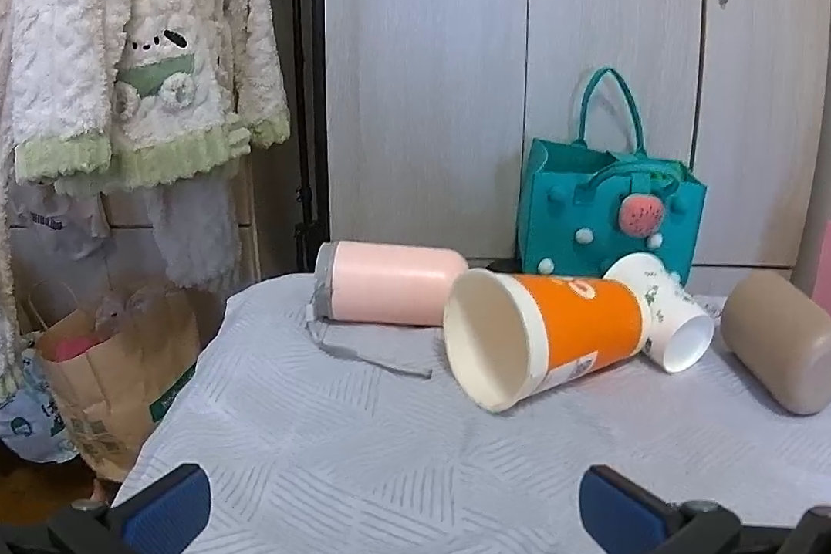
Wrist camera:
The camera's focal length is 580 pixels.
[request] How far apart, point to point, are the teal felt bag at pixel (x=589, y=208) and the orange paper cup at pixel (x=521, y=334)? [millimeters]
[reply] Best guess: 596 mm.
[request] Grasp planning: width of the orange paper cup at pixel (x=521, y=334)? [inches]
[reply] Around 2.9 in, I'd say.
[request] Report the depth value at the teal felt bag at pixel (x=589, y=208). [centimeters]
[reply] Somewhere near 84.7 cm.
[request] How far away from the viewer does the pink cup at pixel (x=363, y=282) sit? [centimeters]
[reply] Its depth is about 44.0 cm.
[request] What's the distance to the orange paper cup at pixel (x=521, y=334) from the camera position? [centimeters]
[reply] Roughly 33.7 cm from the viewpoint.
